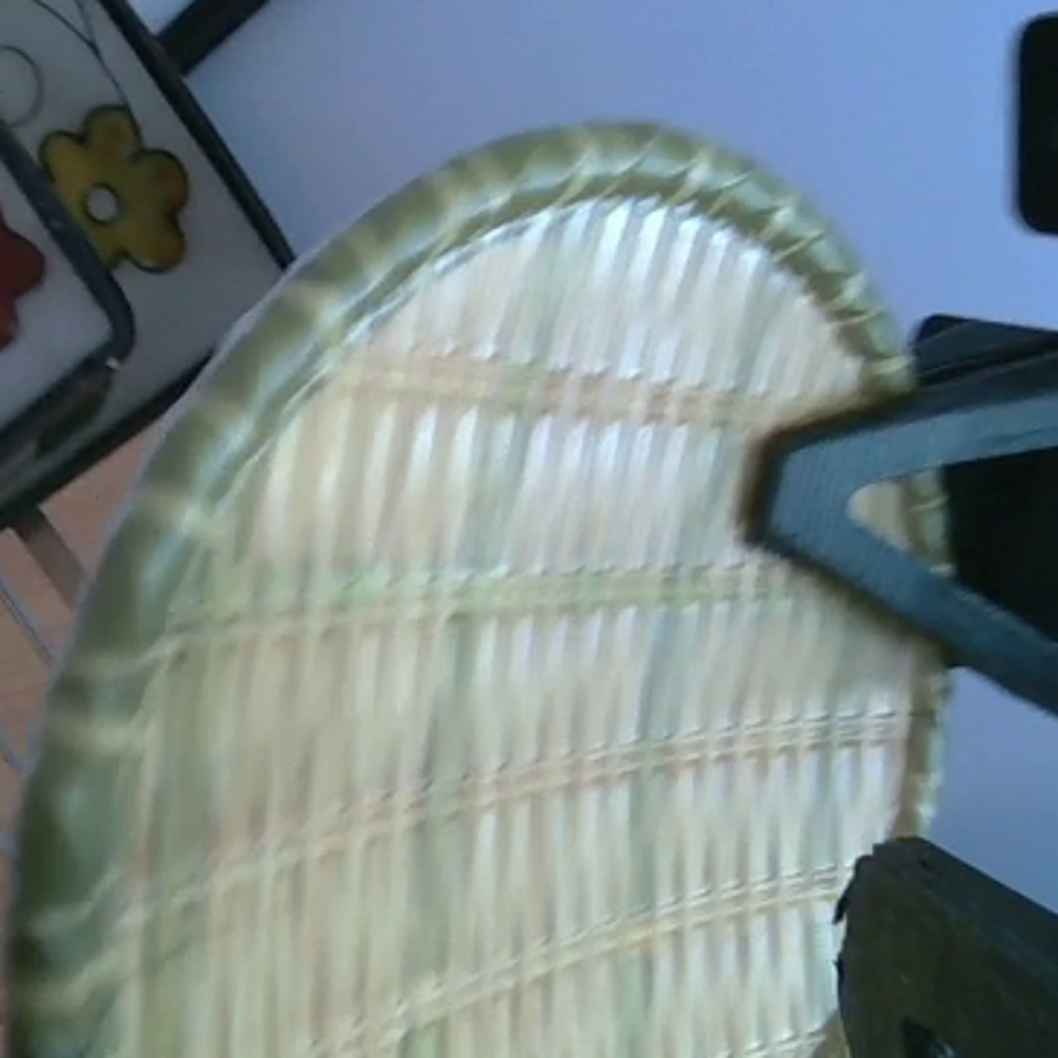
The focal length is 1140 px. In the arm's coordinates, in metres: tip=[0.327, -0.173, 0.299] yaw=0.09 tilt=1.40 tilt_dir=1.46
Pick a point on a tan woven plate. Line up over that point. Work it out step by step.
Tan woven plate: at (462, 786)
Spot straight below the gripper: (121, 1033)
Gap right in the image ≈ 0.038 m
Gap up in the image ≈ 0.043 m
Image right, in the arm's axes = (cos(yaw), sin(yaw)) = (cos(0.09), sin(0.09)) = (0.996, 0.090)
Image up, in the arm's axes = (-sin(yaw), cos(yaw)) = (-0.090, 0.996)
Move = gap right * image right + gap up * image up = 0.038 * (0.996, 0.090) + 0.043 * (-0.090, 0.996) = (0.034, 0.046) m
New position = tip + move = (0.327, -0.173) + (0.034, 0.046) = (0.361, -0.127) m
Length of the move = sqrt(0.034^2 + 0.046^2) = 0.057 m
Lined up already (within 0.02 m)? 0.057 >= 0.02, so no
